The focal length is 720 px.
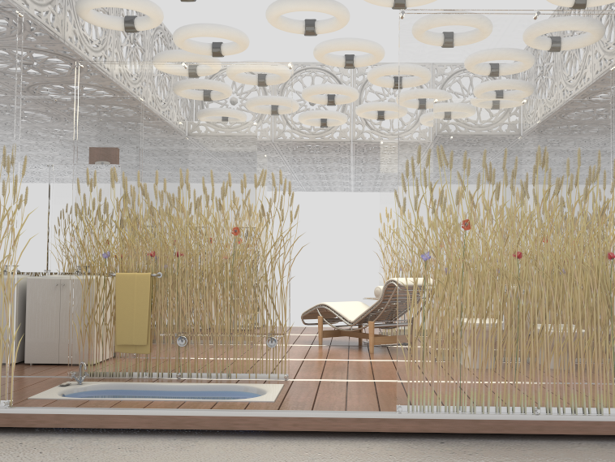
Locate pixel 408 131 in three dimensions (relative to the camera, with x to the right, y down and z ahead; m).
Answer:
(0.65, -0.64, 4.62)

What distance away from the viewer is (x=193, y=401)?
16.3ft

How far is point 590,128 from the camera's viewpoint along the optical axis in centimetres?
455

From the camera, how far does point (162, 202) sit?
598cm

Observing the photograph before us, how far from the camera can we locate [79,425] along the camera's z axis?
4691 millimetres

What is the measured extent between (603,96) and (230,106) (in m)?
2.91

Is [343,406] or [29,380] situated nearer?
[343,406]

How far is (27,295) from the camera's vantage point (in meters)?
6.71

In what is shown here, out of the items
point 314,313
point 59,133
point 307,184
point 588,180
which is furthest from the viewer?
point 307,184

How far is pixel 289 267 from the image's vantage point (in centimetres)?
589

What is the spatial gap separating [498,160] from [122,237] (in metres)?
3.13

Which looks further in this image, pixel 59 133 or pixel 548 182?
pixel 59 133

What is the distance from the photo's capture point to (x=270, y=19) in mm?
6089

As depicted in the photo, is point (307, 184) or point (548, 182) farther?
point (307, 184)

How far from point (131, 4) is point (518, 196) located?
3459mm

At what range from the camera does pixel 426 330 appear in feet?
15.0

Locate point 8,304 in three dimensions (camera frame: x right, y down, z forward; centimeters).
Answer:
(-193, 47, 474)

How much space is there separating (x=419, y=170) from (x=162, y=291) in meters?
2.49

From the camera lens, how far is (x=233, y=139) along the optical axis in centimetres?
596

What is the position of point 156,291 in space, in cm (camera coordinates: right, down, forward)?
(-123, 49, 594)

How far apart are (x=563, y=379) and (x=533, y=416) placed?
0.30m

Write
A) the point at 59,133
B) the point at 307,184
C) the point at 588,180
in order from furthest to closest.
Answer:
the point at 307,184, the point at 59,133, the point at 588,180

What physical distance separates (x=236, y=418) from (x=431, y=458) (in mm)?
1281
